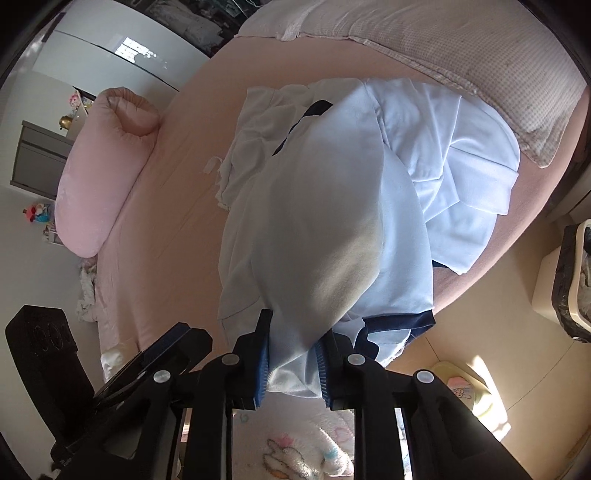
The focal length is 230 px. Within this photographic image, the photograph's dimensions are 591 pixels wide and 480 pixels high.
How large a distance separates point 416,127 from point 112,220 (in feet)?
4.213

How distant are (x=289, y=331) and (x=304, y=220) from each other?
0.188ft

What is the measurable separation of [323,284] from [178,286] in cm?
38.2

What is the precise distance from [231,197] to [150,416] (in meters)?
0.277

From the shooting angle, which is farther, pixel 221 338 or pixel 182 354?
pixel 221 338

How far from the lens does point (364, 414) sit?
5.2cm

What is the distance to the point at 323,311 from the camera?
105 mm

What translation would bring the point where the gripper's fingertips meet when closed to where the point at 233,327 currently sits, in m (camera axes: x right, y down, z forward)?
(-0.046, 0.016, 0.025)

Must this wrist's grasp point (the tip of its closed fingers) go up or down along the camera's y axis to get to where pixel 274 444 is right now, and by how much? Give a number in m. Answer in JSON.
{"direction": "down", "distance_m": 0.146}

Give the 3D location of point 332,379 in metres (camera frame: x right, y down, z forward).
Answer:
(0.014, 0.046, 0.074)

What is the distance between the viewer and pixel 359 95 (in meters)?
0.133

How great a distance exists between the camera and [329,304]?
0.344 feet

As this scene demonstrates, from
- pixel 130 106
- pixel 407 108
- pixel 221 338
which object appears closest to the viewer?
pixel 407 108

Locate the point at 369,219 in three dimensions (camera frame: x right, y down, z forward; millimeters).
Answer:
(36, -18, 105)

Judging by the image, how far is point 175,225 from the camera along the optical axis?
46.2 cm

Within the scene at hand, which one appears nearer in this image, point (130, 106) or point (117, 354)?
point (117, 354)

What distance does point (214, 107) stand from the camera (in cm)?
53.3

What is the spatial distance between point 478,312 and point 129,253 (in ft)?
3.700

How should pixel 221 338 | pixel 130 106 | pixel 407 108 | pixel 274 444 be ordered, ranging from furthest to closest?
pixel 130 106, pixel 221 338, pixel 274 444, pixel 407 108

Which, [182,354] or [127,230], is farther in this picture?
[127,230]

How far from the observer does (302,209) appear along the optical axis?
11.9 cm

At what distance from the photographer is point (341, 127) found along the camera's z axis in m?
0.122

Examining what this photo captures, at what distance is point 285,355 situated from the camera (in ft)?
0.346

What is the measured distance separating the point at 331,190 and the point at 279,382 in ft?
0.371

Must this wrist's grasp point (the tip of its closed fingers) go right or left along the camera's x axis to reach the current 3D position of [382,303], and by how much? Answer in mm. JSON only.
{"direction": "right", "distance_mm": 51}

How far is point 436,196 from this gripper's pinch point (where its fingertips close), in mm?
135

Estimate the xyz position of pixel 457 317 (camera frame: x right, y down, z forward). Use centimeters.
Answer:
(44.1, 16.9, 48.3)
